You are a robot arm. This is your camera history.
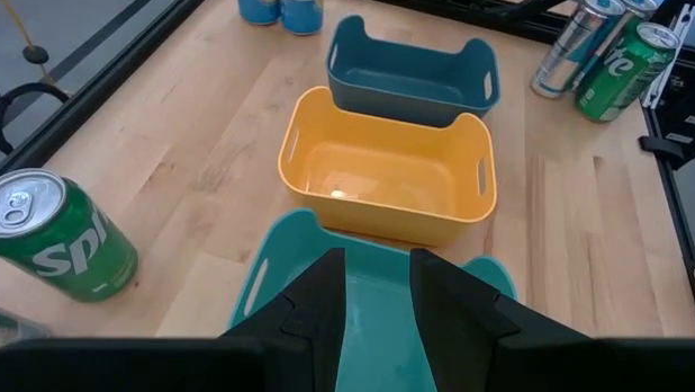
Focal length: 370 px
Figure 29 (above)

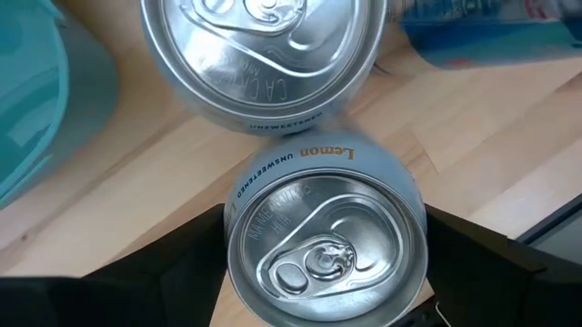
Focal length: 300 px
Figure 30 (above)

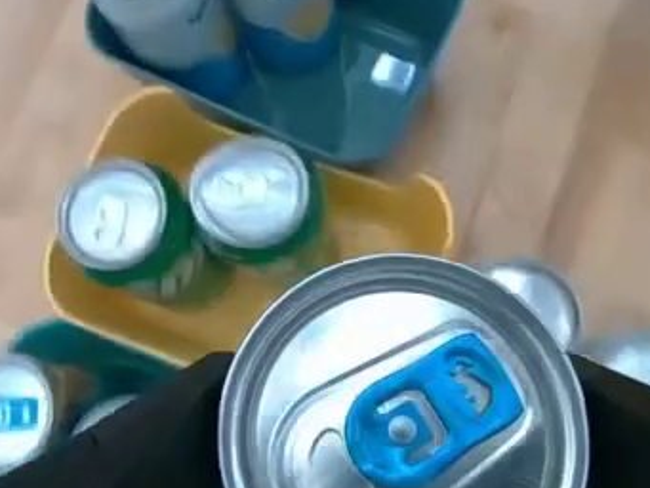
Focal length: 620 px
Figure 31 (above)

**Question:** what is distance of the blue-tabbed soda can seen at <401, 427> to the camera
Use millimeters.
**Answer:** 85 mm

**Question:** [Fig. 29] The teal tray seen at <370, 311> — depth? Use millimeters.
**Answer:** 349 mm

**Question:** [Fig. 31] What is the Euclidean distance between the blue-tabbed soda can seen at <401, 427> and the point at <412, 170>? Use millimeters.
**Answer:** 356 mm

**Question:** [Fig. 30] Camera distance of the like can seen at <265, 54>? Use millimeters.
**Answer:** 80 mm

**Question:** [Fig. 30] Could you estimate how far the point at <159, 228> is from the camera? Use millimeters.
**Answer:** 205 mm

